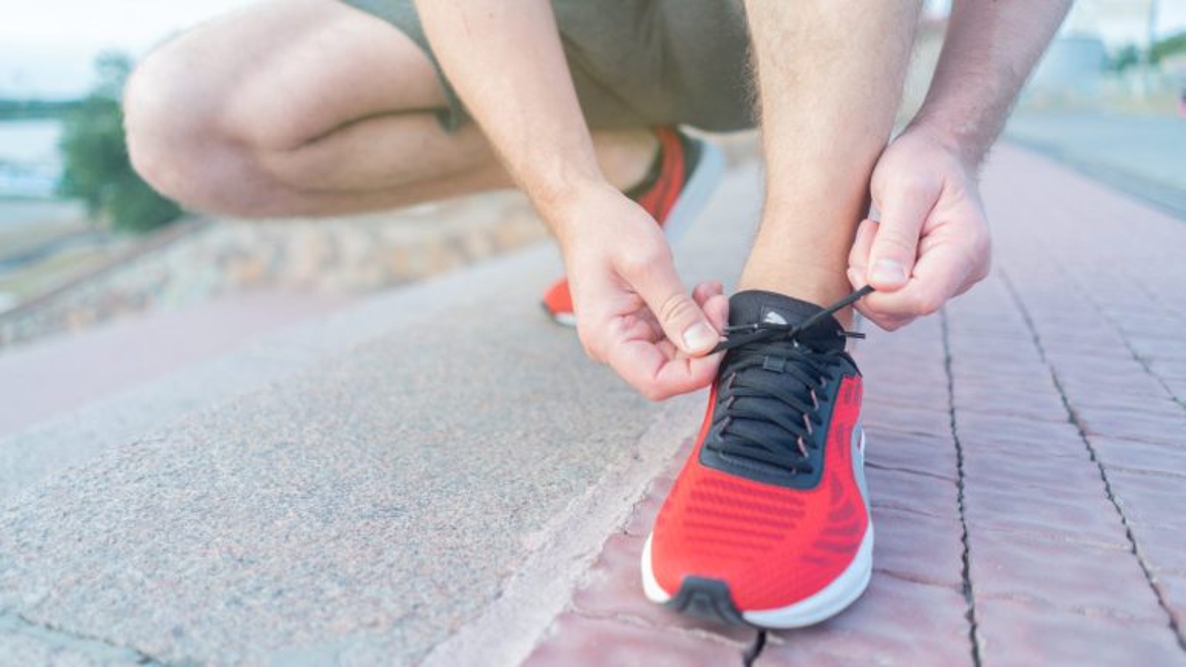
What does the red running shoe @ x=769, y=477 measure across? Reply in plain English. 9.5 cm, roughly.
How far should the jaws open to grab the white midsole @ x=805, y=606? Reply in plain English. That'd be about 11.0 cm.
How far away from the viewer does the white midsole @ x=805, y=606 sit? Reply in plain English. 56.7 cm.
